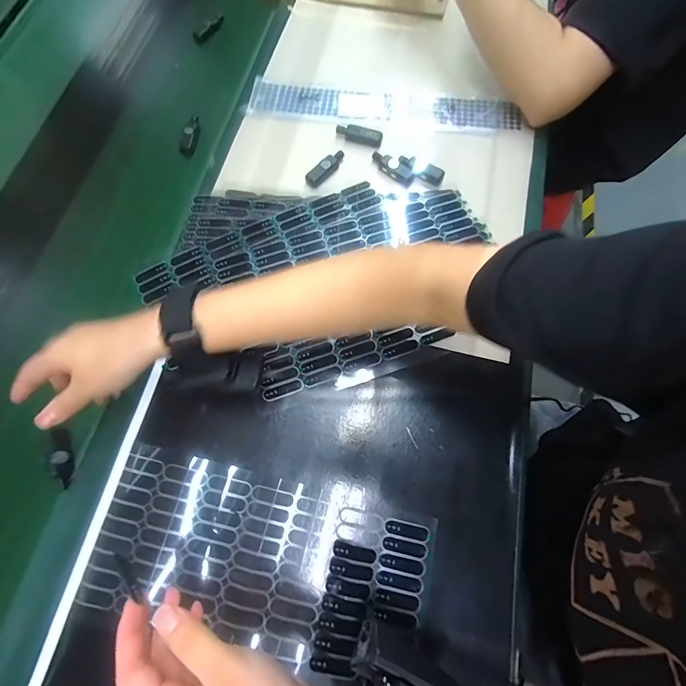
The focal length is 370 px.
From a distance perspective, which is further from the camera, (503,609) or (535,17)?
(535,17)

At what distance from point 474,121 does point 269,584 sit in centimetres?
56.7

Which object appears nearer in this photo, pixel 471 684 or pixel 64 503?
pixel 471 684

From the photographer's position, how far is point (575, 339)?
0.186 meters

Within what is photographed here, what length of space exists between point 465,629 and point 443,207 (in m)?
0.412

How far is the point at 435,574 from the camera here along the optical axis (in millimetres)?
315

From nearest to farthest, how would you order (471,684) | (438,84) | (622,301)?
(622,301) → (471,684) → (438,84)

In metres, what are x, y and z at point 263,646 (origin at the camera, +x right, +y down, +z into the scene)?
(-0.063, 0.240, 0.290)

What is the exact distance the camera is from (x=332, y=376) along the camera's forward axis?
0.369m

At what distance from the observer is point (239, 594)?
306 mm

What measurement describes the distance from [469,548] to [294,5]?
2.444 ft

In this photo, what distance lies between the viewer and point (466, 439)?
354 mm

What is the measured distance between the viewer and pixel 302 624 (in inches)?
11.81

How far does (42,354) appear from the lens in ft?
0.910

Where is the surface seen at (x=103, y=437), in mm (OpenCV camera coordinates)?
(-246, 97, 377)

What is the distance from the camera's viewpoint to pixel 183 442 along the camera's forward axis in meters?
0.345

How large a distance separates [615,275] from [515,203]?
31.7 cm

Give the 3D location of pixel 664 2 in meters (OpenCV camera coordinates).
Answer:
(0.317, -0.335, 0.361)

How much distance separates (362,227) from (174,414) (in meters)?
0.276

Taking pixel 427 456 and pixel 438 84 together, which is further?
pixel 438 84

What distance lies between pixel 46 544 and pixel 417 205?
0.500 m

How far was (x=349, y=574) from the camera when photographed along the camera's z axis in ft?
1.007

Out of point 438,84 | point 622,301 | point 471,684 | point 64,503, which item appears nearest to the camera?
point 622,301
